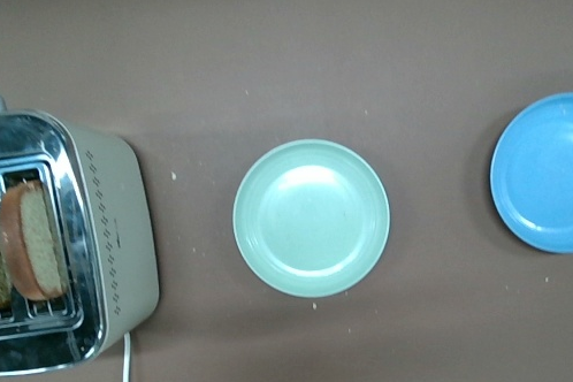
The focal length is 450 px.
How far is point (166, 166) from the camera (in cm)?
58.5
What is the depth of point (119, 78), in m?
0.574
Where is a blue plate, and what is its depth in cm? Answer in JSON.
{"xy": [568, 165], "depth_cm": 56.4}
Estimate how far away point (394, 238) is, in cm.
58.9
